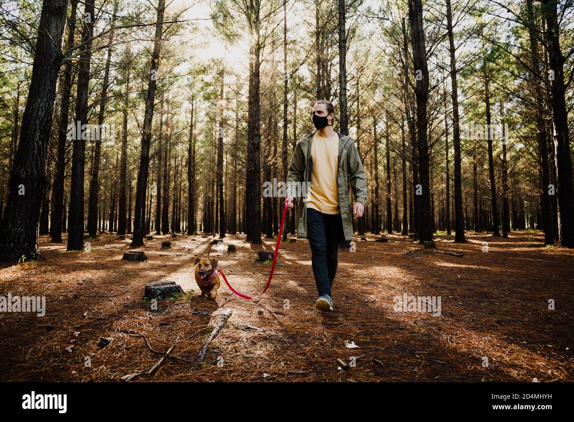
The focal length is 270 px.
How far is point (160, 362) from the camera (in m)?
1.967
